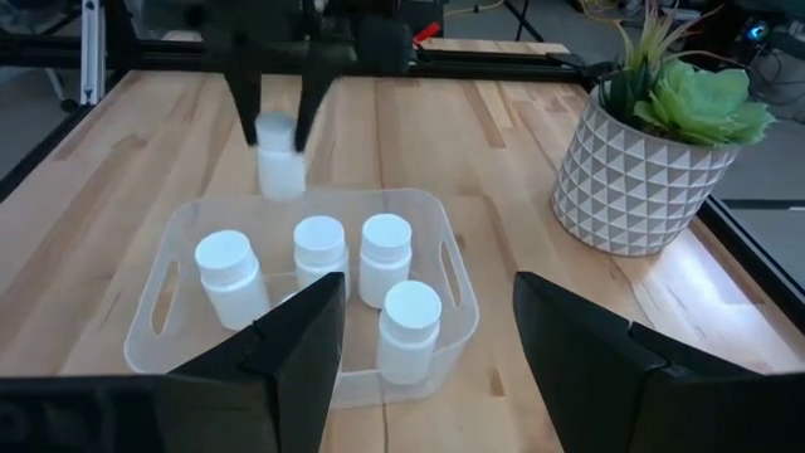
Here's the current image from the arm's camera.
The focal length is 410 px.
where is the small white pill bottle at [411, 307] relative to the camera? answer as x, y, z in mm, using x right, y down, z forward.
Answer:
(7, 51, 251)
